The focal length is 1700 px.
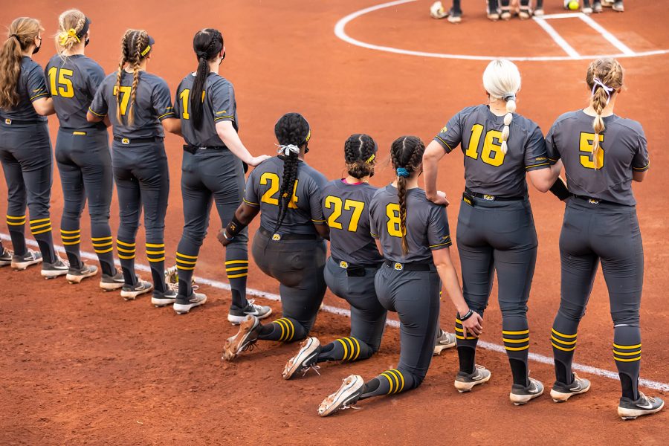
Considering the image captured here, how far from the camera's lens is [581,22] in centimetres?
3419

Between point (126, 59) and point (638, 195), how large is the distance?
790 centimetres

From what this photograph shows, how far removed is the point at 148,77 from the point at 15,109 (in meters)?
2.16

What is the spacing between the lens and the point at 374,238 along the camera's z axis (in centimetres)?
1273

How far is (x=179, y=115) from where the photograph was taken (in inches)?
588

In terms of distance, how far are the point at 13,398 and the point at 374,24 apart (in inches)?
952

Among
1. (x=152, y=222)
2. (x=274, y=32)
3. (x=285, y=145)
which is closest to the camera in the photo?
(x=285, y=145)

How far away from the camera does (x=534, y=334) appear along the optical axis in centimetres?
1472

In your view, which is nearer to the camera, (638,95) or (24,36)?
(24,36)

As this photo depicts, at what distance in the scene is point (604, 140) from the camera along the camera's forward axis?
1082 centimetres

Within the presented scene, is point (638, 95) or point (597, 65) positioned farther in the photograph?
point (638, 95)

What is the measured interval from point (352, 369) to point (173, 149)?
11.6 m

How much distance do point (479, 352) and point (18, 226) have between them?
5.78 meters

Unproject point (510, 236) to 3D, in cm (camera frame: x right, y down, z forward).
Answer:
(119, 9, 1152)

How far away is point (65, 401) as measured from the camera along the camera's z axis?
12430 millimetres

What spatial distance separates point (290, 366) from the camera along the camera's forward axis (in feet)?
41.9

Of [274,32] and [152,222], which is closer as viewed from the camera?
[152,222]

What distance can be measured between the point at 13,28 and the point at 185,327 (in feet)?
11.3

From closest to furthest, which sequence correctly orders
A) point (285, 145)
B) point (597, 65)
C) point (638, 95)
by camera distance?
point (597, 65)
point (285, 145)
point (638, 95)

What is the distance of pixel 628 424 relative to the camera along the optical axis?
11211 mm

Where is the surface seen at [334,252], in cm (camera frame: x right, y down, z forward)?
(0, 23, 1319)

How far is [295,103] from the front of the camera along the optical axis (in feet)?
88.9

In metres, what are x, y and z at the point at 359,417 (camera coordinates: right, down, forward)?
(0.17, 1.34, 11.73)
